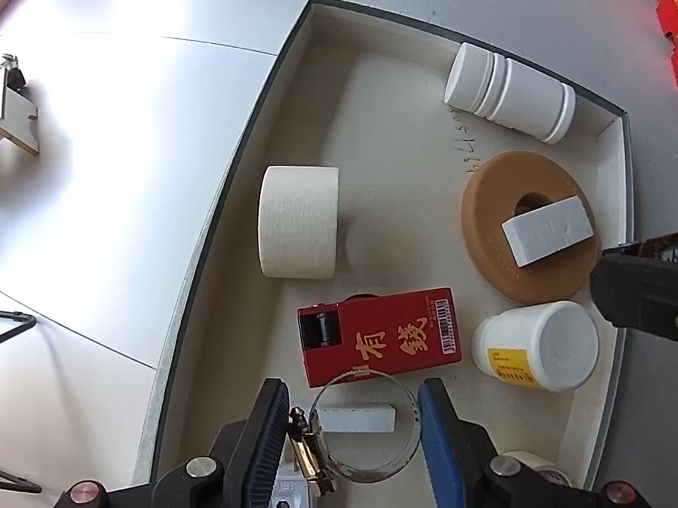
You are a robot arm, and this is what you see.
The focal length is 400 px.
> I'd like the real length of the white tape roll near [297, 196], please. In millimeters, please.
43 mm end to end.
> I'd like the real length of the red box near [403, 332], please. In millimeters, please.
65 mm end to end.
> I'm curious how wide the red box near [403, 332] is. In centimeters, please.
Best guess: 3.1 cm.
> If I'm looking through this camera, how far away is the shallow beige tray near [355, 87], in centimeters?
It's about 20.1 cm away.
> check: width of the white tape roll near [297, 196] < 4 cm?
Yes.
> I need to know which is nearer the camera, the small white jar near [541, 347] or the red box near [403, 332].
The small white jar, I think.
